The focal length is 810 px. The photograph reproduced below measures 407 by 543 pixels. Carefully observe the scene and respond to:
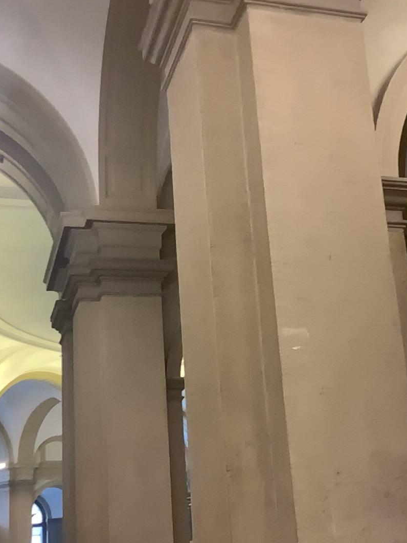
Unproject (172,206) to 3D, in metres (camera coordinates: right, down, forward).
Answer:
(-0.14, -0.29, 3.69)

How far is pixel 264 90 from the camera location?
3.42m

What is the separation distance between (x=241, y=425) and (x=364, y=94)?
5.08 ft

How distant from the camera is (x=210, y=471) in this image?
318 cm

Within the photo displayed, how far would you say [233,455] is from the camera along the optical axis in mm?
3068

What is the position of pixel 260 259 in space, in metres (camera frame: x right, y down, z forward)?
(0.23, -0.05, 3.24)

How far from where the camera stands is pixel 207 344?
3411 millimetres

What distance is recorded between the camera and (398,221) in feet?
11.5

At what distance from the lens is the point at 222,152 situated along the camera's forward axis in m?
3.51

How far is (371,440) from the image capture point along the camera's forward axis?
9.91ft

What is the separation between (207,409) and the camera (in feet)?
11.0

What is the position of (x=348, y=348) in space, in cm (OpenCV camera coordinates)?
(56, 29, 308)

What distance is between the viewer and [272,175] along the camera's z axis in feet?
10.8
